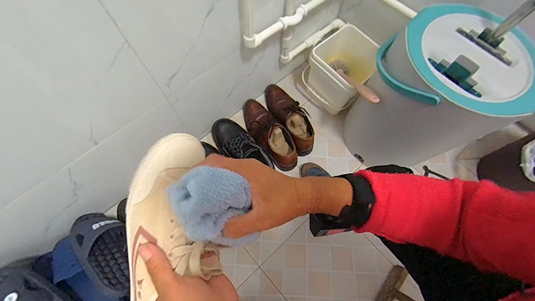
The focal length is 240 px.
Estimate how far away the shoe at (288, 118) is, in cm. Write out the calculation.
Edges: (269, 84), (312, 150)
Real size parallel to the image plane: about 26.9 cm
Apparent size = sqrt((312 - 269)^2 + (150 - 84)^2) = 79 px
Distance from the camera = focal length * real size / apparent size = 240 * 26.9 / 79 = 81.7 cm
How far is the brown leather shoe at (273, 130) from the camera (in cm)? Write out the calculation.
Edges: (244, 102), (296, 166)
Real size parallel to the image plane: about 27.1 cm
Apparent size = sqrt((296 - 244)^2 + (166 - 102)^2) = 82 px
Distance from the camera = focal length * real size / apparent size = 240 * 27.1 / 82 = 79.3 cm
